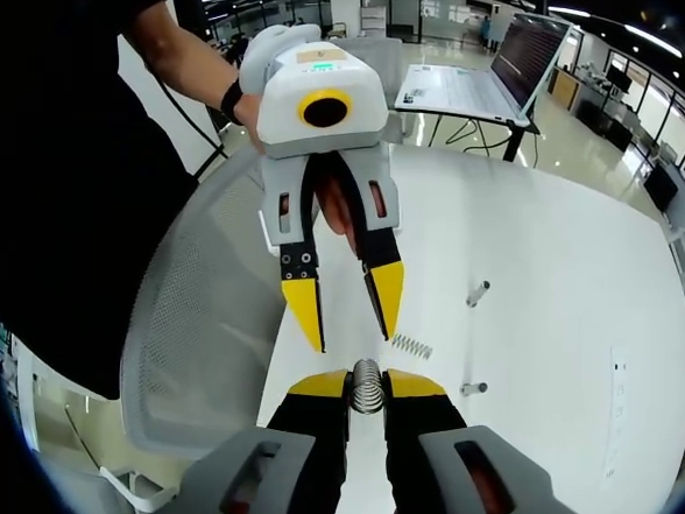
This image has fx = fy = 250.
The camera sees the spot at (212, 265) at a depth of 0.30 meters.
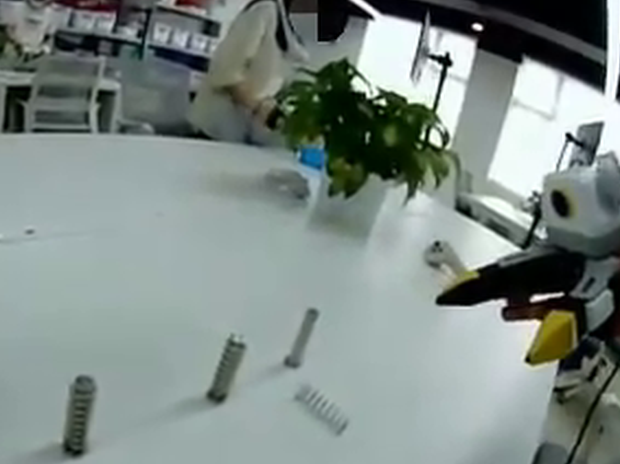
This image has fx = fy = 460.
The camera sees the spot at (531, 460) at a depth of 0.43 meters.
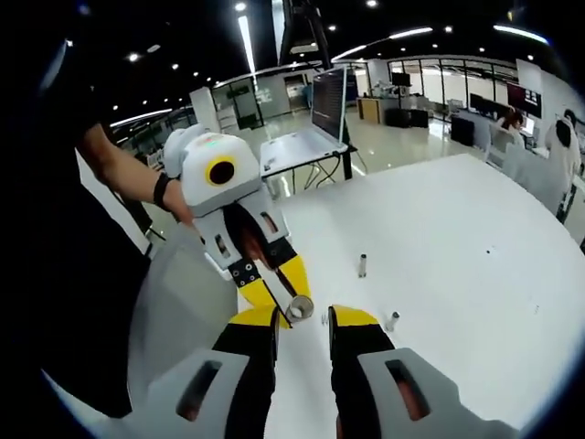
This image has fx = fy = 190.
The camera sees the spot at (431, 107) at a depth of 3.54 meters.
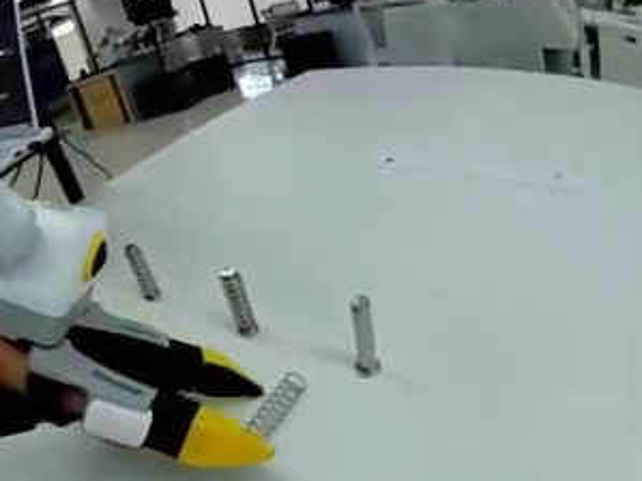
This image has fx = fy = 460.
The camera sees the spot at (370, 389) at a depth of 0.28 meters.
